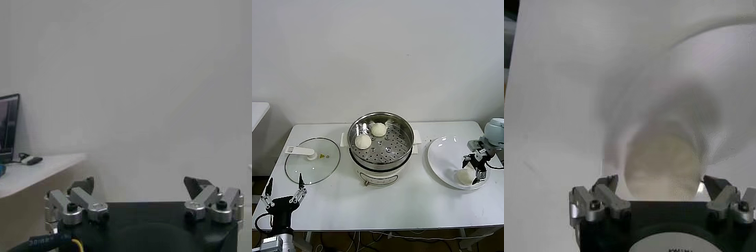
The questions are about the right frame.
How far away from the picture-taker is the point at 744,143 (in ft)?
0.783

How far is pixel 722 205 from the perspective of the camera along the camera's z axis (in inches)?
5.84

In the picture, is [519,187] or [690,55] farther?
[519,187]

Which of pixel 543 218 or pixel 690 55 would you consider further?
pixel 543 218

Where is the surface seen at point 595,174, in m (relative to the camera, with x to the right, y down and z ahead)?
(-0.039, 0.057, 0.268)

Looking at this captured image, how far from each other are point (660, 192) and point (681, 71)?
12.6 centimetres

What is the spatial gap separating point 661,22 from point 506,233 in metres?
0.312

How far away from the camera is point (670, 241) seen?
0.125 m

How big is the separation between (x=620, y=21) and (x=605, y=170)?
174 mm

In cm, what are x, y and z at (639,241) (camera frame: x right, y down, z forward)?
(0.5, 6.6, 12.8)

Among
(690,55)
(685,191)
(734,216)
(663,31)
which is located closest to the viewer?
(734,216)

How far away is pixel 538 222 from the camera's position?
0.277m

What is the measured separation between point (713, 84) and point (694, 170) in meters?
0.096

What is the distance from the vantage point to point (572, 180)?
0.892 ft

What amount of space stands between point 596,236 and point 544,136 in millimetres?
173

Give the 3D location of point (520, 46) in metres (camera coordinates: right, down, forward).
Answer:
(-0.133, -0.097, 0.287)

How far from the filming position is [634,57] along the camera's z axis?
264 mm

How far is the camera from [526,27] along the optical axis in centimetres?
28.6

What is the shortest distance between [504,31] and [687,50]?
2.762 ft

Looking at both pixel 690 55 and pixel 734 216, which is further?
pixel 690 55

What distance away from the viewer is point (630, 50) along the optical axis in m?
0.265

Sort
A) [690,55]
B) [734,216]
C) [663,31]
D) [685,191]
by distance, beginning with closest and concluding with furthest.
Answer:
1. [734,216]
2. [685,191]
3. [690,55]
4. [663,31]

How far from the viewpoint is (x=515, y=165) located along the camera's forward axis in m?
0.283
